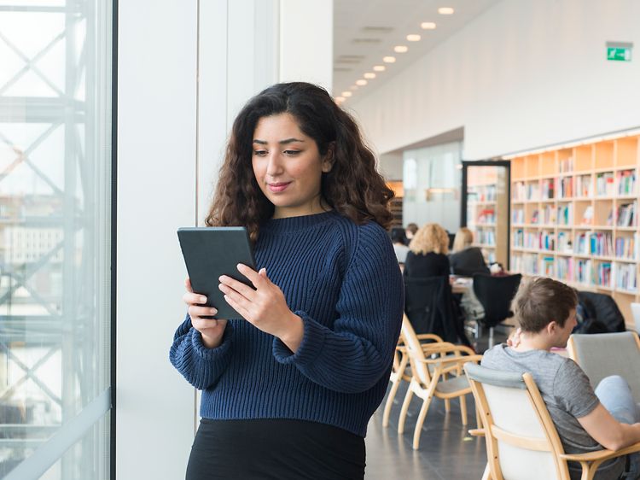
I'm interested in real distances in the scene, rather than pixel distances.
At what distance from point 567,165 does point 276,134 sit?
993cm

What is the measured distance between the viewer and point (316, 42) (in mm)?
3248

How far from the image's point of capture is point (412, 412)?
639 centimetres

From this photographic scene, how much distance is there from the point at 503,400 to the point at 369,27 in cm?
1122

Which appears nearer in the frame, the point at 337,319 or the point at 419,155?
the point at 337,319

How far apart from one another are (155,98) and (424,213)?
56.6 ft

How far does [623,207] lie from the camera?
942cm

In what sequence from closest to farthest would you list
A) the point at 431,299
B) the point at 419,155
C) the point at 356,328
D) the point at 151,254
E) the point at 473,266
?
the point at 356,328 → the point at 151,254 → the point at 431,299 → the point at 473,266 → the point at 419,155

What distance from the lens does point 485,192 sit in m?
13.1

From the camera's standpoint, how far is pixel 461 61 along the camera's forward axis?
1433 centimetres

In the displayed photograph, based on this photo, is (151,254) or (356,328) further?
(151,254)

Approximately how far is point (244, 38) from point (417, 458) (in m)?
3.11

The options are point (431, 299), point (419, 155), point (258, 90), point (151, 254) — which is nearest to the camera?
point (151, 254)

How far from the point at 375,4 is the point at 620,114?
187 inches

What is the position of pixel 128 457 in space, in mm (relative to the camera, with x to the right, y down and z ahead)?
(-486, 551, 2004)

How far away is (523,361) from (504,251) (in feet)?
32.9

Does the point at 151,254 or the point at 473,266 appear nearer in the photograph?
the point at 151,254

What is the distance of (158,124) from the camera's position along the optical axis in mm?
2008

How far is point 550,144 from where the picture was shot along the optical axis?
35.1 feet

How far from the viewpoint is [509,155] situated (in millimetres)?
12469

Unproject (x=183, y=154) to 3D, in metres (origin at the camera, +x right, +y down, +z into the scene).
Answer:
(-0.35, -0.22, 2.04)

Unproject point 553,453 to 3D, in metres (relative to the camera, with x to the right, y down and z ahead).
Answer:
(0.93, 0.85, 3.15)

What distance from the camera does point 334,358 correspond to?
145 cm
